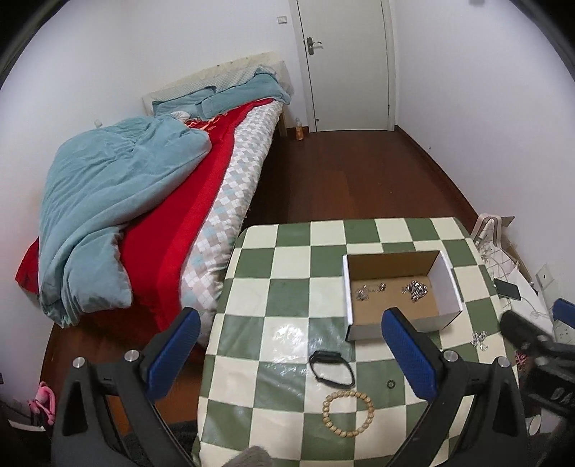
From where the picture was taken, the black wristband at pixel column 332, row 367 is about 11.4 in away.
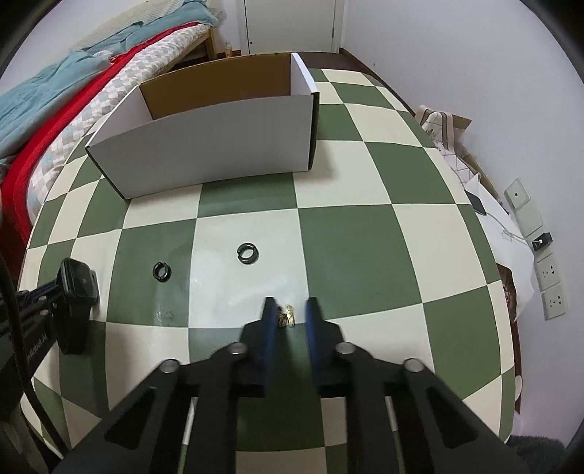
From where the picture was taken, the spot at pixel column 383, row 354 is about 4.6 in away.
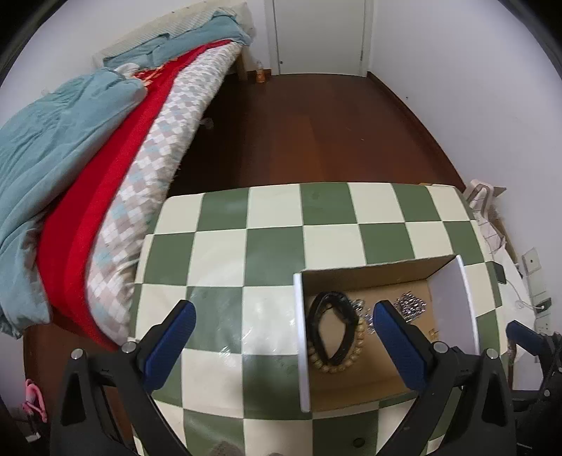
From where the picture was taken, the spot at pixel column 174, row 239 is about 11.2 in away.
